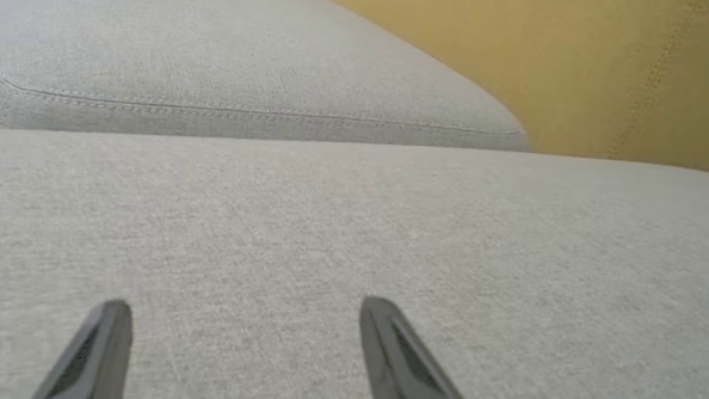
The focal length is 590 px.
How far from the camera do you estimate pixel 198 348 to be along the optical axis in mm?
139

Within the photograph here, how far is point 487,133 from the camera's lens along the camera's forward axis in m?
0.64

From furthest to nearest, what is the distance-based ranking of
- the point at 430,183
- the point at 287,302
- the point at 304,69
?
the point at 304,69, the point at 430,183, the point at 287,302

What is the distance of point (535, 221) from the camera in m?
0.28

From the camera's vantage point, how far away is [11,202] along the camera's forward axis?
179 millimetres

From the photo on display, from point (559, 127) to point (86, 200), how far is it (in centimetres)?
62.9

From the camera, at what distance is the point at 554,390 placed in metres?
0.17

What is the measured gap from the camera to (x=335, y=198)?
24.7 centimetres

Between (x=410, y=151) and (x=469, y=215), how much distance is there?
102 millimetres

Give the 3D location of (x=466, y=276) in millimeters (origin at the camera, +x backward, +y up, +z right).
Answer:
(-208, -27, 37)

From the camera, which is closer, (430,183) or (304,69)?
(430,183)

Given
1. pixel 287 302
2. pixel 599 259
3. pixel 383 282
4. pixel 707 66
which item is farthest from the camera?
pixel 707 66

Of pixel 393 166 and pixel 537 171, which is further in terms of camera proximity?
pixel 537 171

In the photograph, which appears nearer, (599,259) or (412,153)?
(599,259)

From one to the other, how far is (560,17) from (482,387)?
0.66 metres

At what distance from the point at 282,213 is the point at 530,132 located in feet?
1.94

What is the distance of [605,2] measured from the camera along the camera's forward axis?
27.36 inches

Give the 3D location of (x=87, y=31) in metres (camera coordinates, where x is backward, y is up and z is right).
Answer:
(-0.496, 0.148, -0.232)

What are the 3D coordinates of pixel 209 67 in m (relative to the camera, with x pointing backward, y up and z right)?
(-0.504, 0.113, -0.124)

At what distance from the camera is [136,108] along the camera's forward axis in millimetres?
447

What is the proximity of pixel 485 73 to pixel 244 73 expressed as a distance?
40.4cm

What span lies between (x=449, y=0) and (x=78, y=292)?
830 mm

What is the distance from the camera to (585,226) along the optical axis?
289 millimetres
